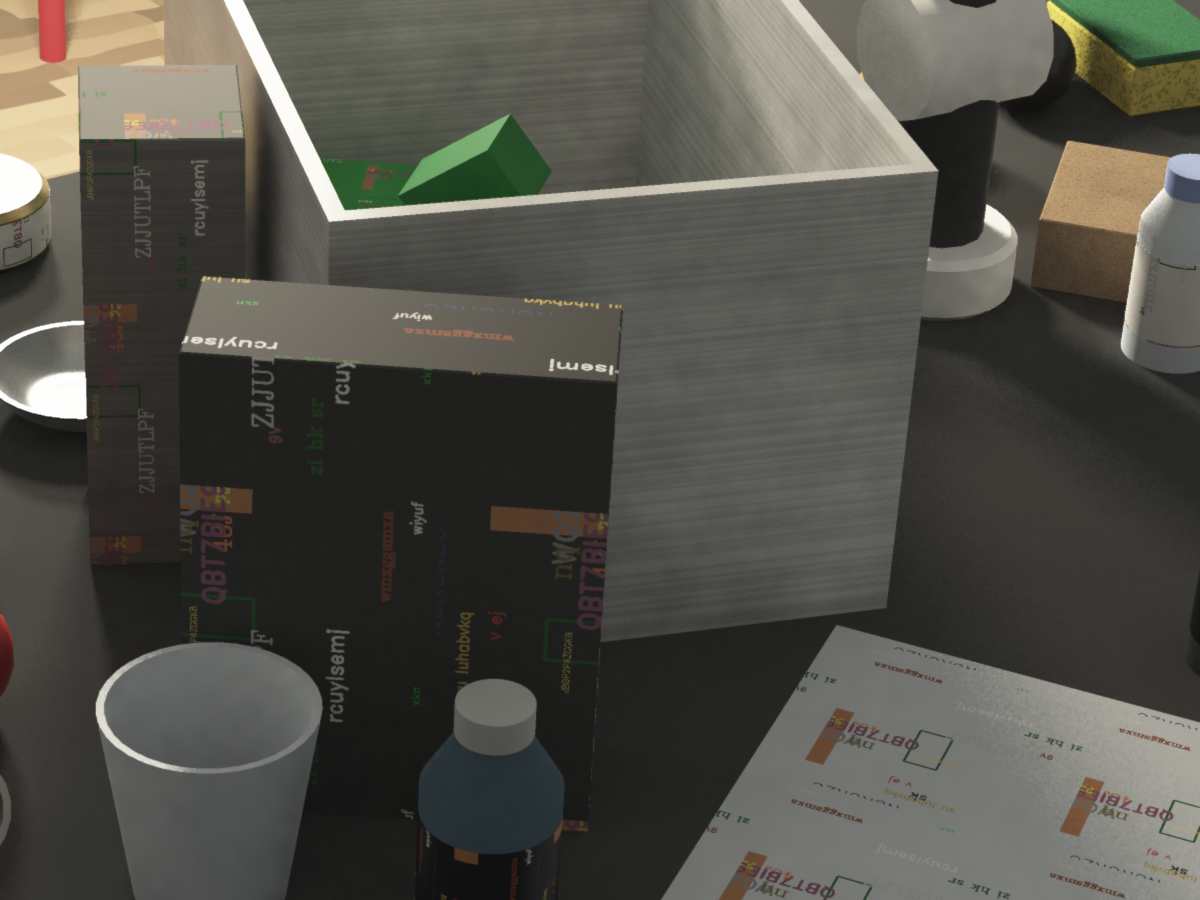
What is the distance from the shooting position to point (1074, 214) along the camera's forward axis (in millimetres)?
1782

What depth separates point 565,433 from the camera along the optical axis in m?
1.273

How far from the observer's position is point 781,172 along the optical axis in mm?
1578

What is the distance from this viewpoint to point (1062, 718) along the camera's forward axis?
4.779 feet

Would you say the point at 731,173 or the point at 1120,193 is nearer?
the point at 731,173

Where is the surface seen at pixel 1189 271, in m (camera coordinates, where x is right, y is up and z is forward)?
(0.296, 0.090, 1.694)

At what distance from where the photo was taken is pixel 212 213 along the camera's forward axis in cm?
143.3

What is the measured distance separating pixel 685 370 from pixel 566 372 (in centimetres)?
16.8

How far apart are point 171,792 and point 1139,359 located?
2.193 ft

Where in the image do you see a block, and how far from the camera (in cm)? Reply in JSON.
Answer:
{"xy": [479, 168], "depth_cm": 148.6}

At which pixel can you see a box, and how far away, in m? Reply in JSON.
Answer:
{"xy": [149, 279], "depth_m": 1.446}

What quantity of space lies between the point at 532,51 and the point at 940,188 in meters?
0.223

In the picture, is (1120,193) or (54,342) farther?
(1120,193)

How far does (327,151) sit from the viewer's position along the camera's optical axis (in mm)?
1746

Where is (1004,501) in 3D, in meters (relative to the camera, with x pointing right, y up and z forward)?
(0.193, -0.025, 1.608)

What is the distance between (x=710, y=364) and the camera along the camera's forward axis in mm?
1428

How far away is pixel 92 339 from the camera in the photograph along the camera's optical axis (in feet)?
4.780

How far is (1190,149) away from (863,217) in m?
0.595

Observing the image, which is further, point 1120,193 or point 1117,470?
point 1120,193
